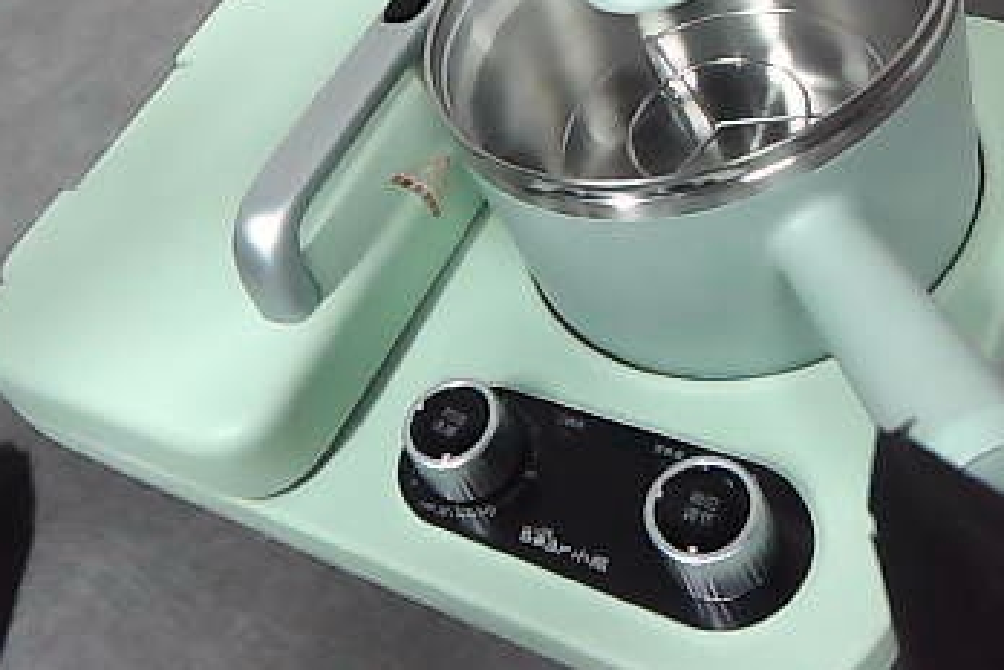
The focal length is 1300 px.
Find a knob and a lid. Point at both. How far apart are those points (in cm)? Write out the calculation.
Knob: at (705, 506), depth ≈ 35.4 cm
Lid: at (693, 21), depth ≈ 38.9 cm
Gap in the image plane ≈ 13.6 cm
Depth gap = 38.9 - 35.4 = 3.5 cm
Distance = √(gap in the image plane² + depth gap²) = √(13.6² + 3.5²) = 14.0 cm
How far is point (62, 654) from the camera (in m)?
0.493
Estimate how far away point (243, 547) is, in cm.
49.4
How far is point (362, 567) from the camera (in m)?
0.419
